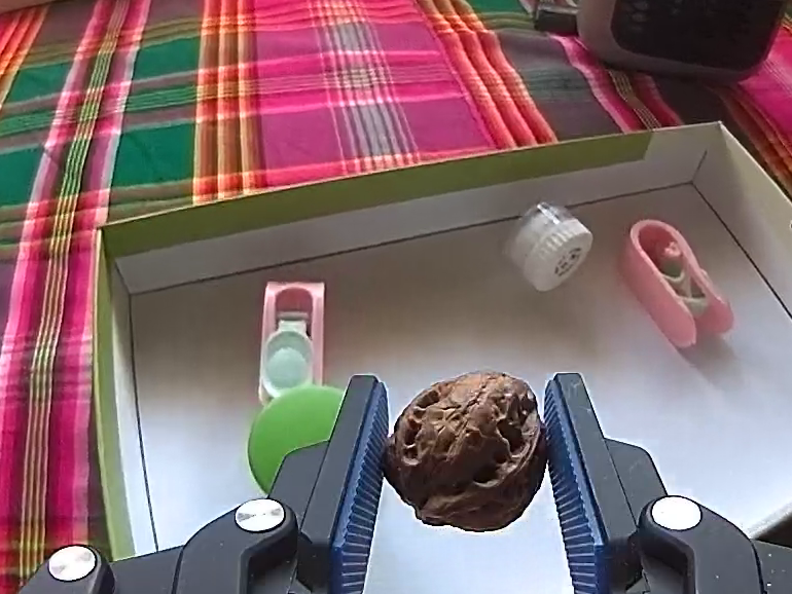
Give your best guess for how wide the white round cap seen at 546,244 is. Answer: I'd estimate 1.0 in.
Who's farther from the camera here, the white shallow box seen at 771,416 or the brown walnut seen at 468,450? Answer: That's the white shallow box.
Of the white round cap seen at 546,244 and the pink-green plaid cloth seen at 298,88, which has the smaller depth? Answer: The closer one is the white round cap.
